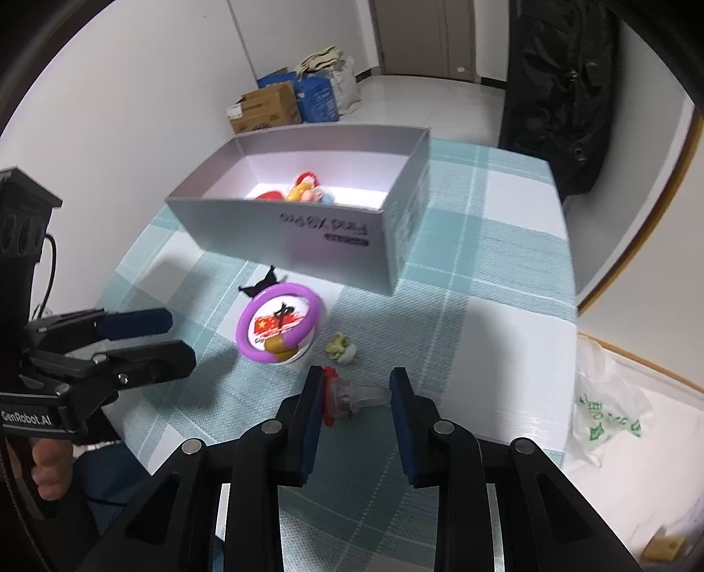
1. Tell me how far into the scene the surface at <399, 73> sits, measured from the camera. Measure in meters. Roughly is fine.
Somewhere near 1.74m.
2. Estimate the distance that separates the surface at <377, 516> and the surface at <562, 218>. Measure in meters. Roughly is fine.
~0.24m
3. Report the depth value at the surface at <418, 341>. Measure in meters. Roughly is fine.
0.14m or so.
4. Of the surface at <562, 218> and the surface at <561, 403>, which sits deeper in the scene?
My answer is the surface at <562, 218>.
5. From the camera, how far is the surface at <316, 227>, in meters? Roughly is fine.
Roughly 0.13m from the viewpoint.
6. Give me the range from the camera to the surface at <160, 270>. Measure in meters. Roughly is fine.
Depth: 0.21m.
7. What distance separates the surface at <377, 516> from the camera, in meters? Roughly is fine.
Somewhere near 0.10m.
